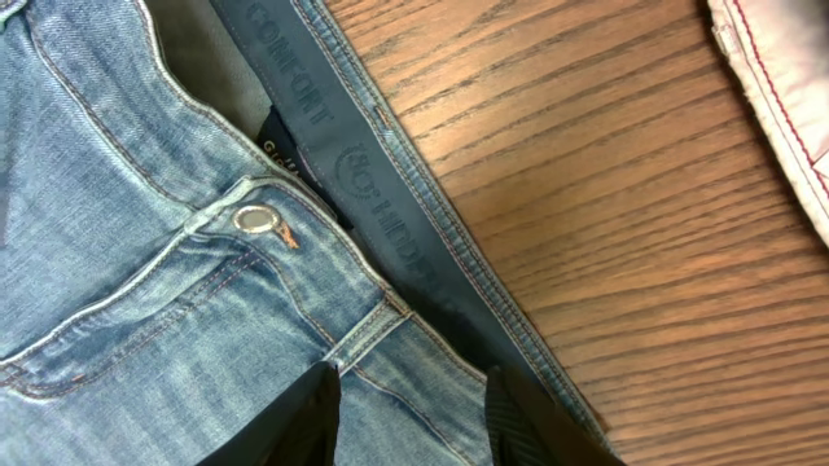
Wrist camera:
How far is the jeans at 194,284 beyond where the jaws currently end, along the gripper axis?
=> 8 centimeters from the fingertips.
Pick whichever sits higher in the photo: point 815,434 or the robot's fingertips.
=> In the photo, the robot's fingertips appear higher than point 815,434.
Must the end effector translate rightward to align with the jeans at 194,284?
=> No
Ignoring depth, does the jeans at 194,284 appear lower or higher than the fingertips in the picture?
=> In the picture, the jeans at 194,284 appears higher than the fingertips.
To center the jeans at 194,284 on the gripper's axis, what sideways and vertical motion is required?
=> Go 9 centimeters to the left and 2 centimeters down.
